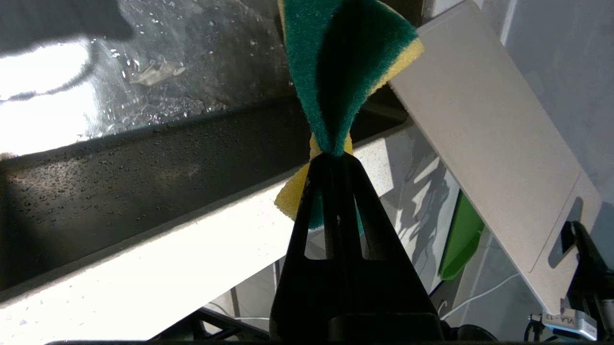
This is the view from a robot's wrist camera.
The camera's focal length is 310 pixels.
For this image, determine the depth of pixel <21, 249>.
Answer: It's 23.2 cm away.
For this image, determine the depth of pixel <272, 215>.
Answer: It's 33.2 cm away.
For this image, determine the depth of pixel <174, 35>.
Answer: It's 39.8 cm away.
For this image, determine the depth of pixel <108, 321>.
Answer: It's 24.4 cm away.
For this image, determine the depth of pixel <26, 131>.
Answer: It's 33.0 cm away.
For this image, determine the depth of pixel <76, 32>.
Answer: It's 33.3 cm away.
